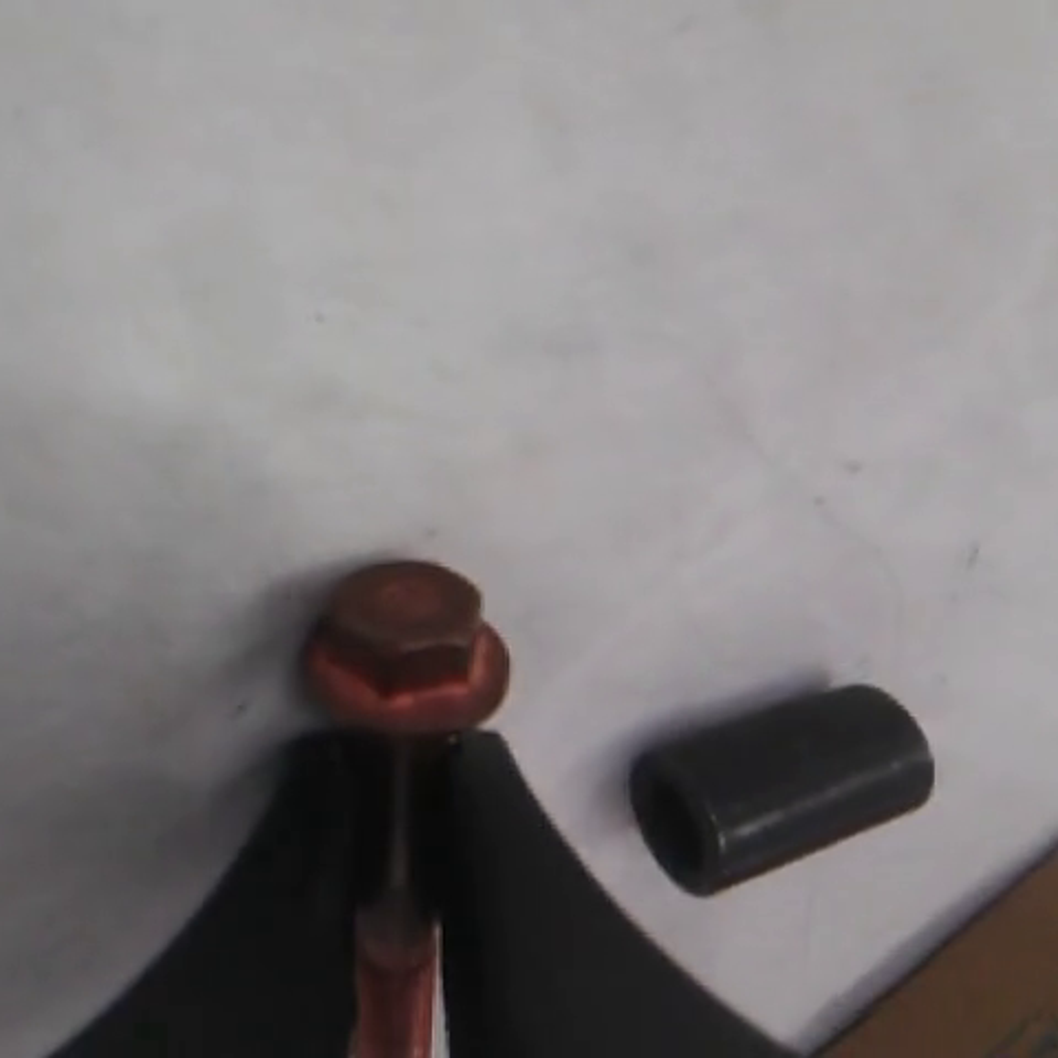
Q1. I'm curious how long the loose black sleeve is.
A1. Around 4.0 centimetres.

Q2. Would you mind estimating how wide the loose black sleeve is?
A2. Around 2.0 centimetres.

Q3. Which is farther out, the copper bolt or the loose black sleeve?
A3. The loose black sleeve.

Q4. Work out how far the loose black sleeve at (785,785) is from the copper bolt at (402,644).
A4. Around 6.7 centimetres.

